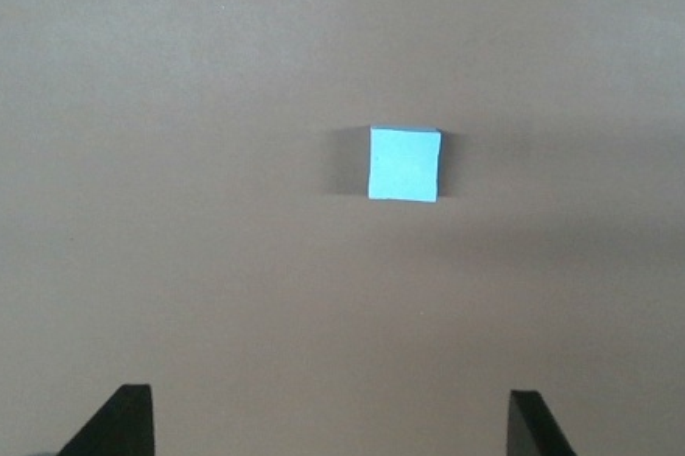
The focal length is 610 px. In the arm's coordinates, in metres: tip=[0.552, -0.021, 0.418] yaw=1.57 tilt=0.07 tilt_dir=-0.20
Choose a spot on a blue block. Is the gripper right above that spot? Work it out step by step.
Blue block: at (403, 151)
Going straight down, the gripper lands at: (364, 194)
Gap right in the picture ≈ 0.036 m
Gap up in the picture ≈ 0.045 m
Picture right, in the arm's axes = (cos(yaw), sin(yaw)) = (cos(1.57), sin(1.57)) = (0.001, 1.000)
Picture up, in the arm's axes = (-sin(yaw), cos(yaw)) = (-1.000, 0.001)
Move = gap right × picture right + gap up × picture up = 0.036 × (0.001, 1.000) + 0.045 × (-1.000, 0.001) = (-0.045, 0.036) m
Goal = tip + move = (0.552, -0.021) + (-0.045, 0.036) = (0.507, 0.015) m
Length of the move = √((-0.045)² + 0.036²) = 0.058 m
Lined up (within 0.02 m)? 0.058 ≥ 0.02, so no
